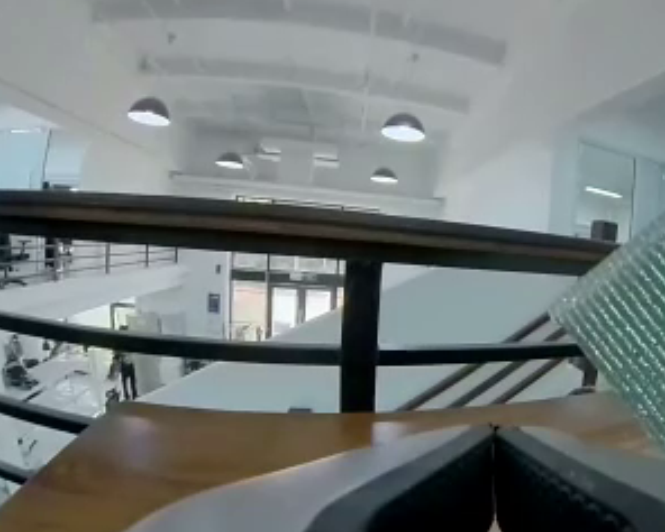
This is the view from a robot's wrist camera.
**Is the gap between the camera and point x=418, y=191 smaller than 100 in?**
no

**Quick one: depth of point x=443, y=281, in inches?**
83.4 in

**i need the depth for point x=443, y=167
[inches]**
213.4 in

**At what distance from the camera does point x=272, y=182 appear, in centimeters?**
639.7 cm

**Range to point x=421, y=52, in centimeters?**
402.3 cm

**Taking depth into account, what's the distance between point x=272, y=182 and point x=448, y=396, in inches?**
211.0 in

